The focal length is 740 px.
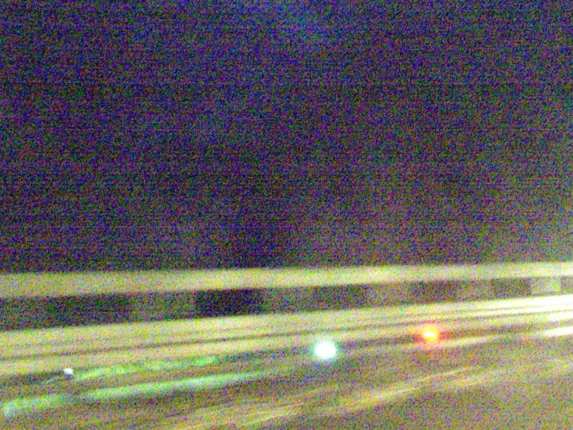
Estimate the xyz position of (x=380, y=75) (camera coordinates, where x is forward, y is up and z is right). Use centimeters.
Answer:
(1650, 297, 210)

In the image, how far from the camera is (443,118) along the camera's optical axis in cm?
1585

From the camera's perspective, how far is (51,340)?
5520 millimetres

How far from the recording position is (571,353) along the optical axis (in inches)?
325

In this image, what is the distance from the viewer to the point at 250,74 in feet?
65.4

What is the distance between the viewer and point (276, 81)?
18.1 m

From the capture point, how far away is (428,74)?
1484 cm

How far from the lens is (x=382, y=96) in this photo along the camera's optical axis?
1734 cm

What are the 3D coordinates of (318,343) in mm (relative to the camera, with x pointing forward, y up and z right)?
(7590, -1270, 341)

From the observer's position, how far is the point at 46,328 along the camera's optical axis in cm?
548

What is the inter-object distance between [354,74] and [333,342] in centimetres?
824

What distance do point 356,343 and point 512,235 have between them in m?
50.3

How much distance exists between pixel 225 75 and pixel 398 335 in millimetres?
14274

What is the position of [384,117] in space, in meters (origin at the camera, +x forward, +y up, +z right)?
(18.44, 2.32, 2.46)

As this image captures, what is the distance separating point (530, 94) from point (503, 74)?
0.80 meters

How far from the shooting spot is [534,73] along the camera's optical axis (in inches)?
626

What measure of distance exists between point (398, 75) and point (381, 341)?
9912 mm

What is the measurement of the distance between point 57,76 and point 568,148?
13.0 metres
